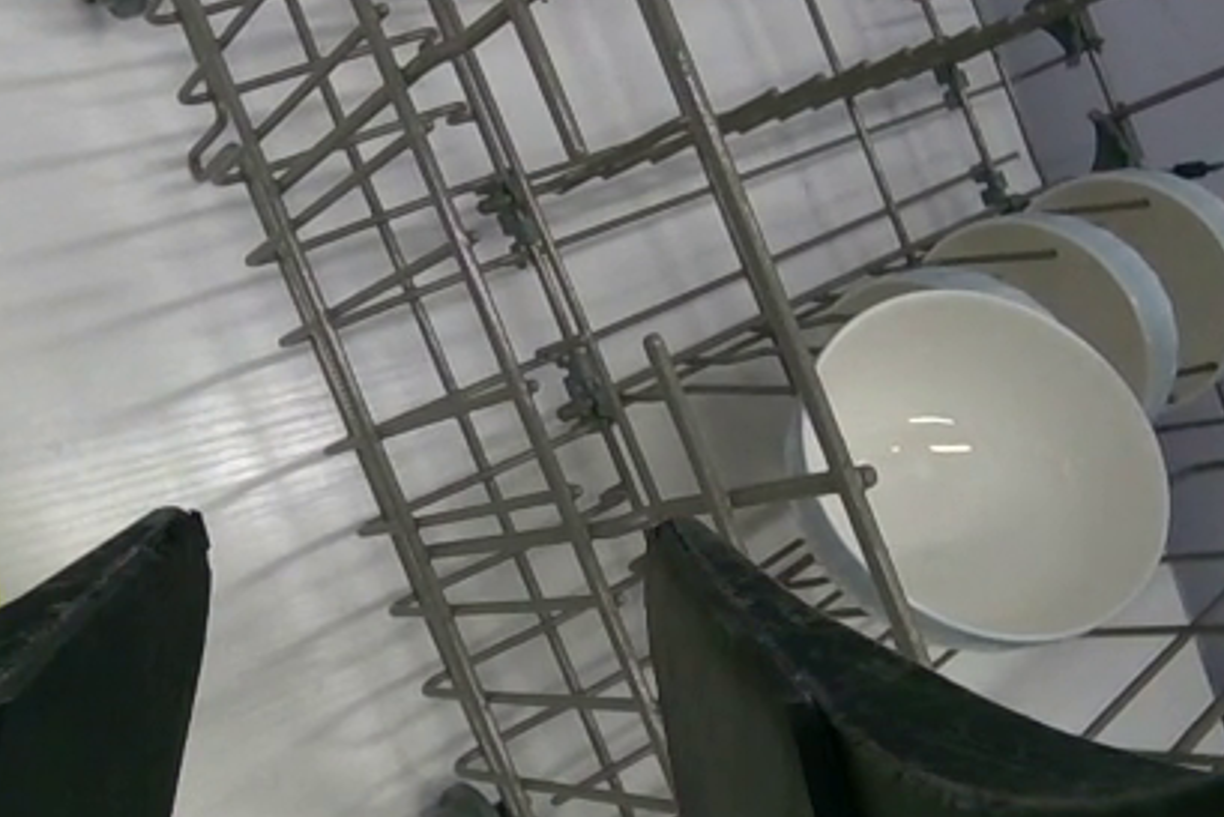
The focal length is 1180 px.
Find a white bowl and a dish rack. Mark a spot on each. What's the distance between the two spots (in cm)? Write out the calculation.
White bowl: pixel (1021, 498), depth: about 37.4 cm
Dish rack: pixel (623, 190), depth: about 51.5 cm
Gap across the image: about 16.6 cm
Depth gap = 51.5 - 37.4 = 14.1 cm
Distance = sqrt(gap across the image^2 + depth gap^2) = sqrt(16.6^2 + 14.1^2) = 21.8 cm
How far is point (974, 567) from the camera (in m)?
0.36
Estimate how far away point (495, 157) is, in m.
0.47
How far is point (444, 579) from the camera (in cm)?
43.3
